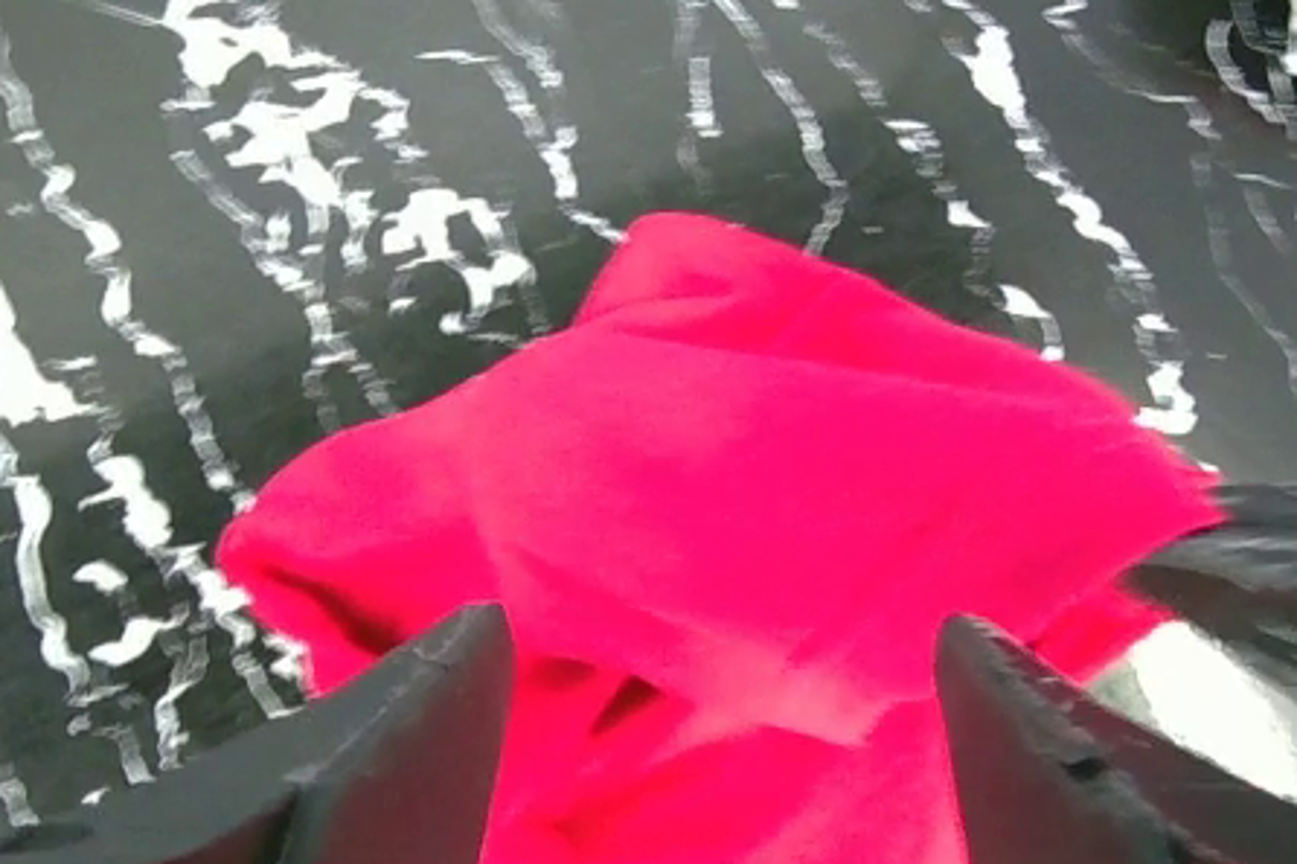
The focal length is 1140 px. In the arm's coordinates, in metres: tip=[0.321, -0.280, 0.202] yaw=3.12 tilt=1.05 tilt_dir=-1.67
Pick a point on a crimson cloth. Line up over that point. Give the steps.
Crimson cloth: at (728, 496)
Going straight down, the gripper lands at: (642, 676)
Error right in the picture: about 0.007 m
Error up in the picture: about 0.030 m
Picture right, in the arm's axes = (cos(yaw), sin(yaw)) = (cos(3.12), sin(3.12)) = (-1.000, 0.022)
Picture up, in the arm's axes = (-sin(yaw), cos(yaw)) = (-0.022, -1.000)
Move = error right * picture right + error up * picture up = 0.007 * (-1.000, 0.022) + 0.030 * (-0.022, -1.000) = (-0.008, -0.030) m
Target = tip + move = (0.321, -0.280) + (-0.008, -0.030) = (0.313, -0.310) m
Length of the move = sqrt((-0.008)^2 + (-0.030)^2) = 0.031 m
Lined up before moving (within 0.02 m)? 0.031 >= 0.02, so no
